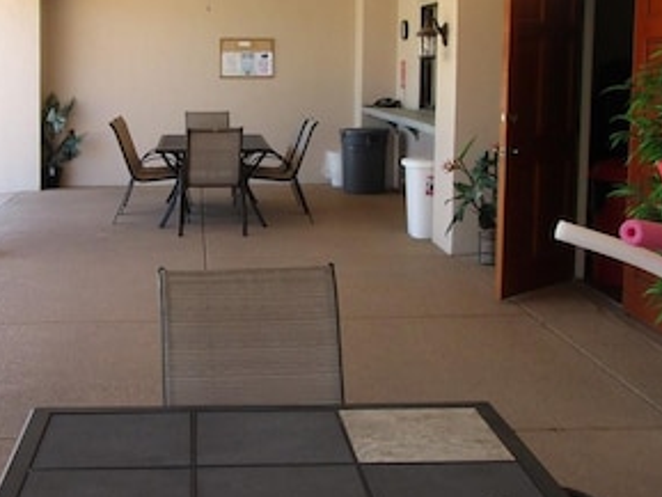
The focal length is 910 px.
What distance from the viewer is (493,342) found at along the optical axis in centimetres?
468

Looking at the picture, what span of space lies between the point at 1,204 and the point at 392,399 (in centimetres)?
582

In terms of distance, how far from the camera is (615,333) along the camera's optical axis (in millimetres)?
4934

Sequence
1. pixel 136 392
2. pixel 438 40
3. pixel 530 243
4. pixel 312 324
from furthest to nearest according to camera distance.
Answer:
pixel 438 40 → pixel 530 243 → pixel 136 392 → pixel 312 324

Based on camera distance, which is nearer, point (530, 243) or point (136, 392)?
point (136, 392)

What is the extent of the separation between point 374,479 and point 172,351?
78 centimetres

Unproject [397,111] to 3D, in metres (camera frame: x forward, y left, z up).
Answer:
(8.83, -0.63, 1.34)

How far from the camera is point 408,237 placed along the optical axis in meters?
7.24

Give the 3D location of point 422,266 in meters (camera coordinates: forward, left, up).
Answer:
(6.24, -0.60, -0.11)

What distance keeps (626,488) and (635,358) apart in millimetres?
1476

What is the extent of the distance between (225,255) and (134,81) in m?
4.10

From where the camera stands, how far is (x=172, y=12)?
970 cm

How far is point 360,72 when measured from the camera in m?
9.94

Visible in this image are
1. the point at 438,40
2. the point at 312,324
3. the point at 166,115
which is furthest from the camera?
the point at 166,115

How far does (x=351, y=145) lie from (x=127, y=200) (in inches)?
98.3

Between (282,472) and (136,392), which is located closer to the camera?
(282,472)

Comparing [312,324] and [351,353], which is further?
[351,353]

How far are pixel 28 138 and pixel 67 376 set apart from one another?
19.3ft

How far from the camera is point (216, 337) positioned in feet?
7.43

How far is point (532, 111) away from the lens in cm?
528

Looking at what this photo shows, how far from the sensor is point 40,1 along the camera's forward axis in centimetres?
905

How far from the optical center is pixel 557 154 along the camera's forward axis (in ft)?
18.4

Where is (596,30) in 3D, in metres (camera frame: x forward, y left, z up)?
(5.68, -1.63, 1.35)
